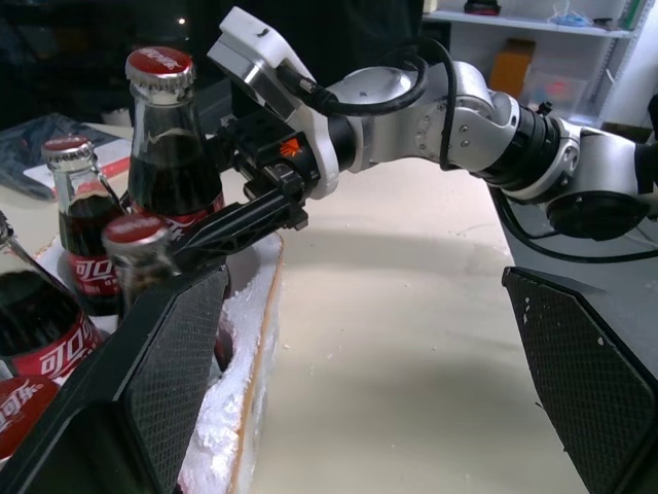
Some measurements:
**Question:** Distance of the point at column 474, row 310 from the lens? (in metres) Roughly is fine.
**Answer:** I'd say 0.40 metres.

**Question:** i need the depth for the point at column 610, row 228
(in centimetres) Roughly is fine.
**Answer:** I'd say 31 centimetres.

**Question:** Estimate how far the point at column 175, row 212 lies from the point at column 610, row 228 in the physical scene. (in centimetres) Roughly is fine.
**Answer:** Straight line: 31 centimetres.

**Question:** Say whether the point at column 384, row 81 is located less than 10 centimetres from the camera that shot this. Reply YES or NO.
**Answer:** NO

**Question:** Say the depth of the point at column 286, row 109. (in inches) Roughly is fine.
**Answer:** Roughly 9 inches.

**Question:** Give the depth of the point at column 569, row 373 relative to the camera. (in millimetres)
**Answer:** Estimated at 75 millimetres.

